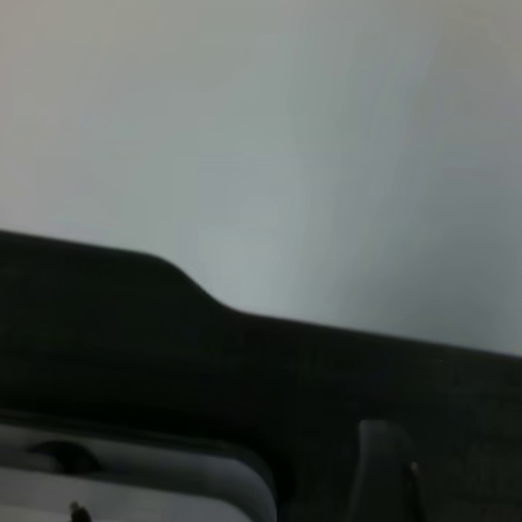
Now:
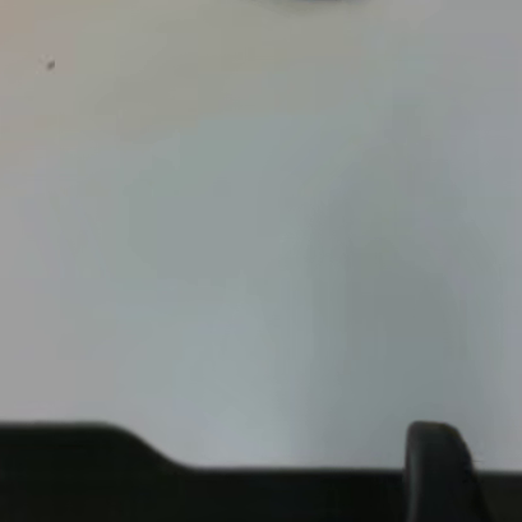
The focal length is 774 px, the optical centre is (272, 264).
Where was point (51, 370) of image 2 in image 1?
[95, 197]
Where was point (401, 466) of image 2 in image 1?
[445, 348]
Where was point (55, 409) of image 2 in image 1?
[97, 238]
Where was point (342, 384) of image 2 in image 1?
[400, 257]
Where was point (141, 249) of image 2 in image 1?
[200, 71]
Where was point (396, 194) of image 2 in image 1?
[501, 43]
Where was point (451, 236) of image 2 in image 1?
out of view
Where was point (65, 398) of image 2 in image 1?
[108, 229]
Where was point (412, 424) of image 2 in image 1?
[466, 308]
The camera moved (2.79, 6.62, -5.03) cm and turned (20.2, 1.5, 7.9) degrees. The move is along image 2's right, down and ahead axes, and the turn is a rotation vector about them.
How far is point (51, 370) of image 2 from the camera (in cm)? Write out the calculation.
Match in image 1: (95, 197)
Lens distortion: small
With the camera's turn undone = (95, 197) rotated by (-20.2, -1.5, -7.9) degrees = (78, 503)
Shift in y = 503 − 370 = 133 px
Pixels from centre = 503 − 264 = 239 px
Depth = (focal length × move down − pixels from centre × move ahead) ÷ shift = (774 × 6.62 − 239 × (-5.03)) ÷ 133 = (5123.88 − (-1202.17)) ÷ 133 = 6326.05 ÷ 133 = 47.6 cm
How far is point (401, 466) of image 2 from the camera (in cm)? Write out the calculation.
Match in image 1: (445, 348)
Lens distortion: small
With the camera's turn undone = (445, 348) rotated by (-20.2, -1.5, -7.9) degrees = (471, 618)
Shift in y = 618 − 466 = 152 px
Pixels from centre = 618 − 264 = 354 px
Depth = (focal length × move down − pixels from centre × move ahead) ÷ shift = (774 × 6.62 − 354 × (-5.03)) ÷ 152 = (5123.88 − (-1780.62)) ÷ 152 = 6904.5 ÷ 152 = 45.4 cm
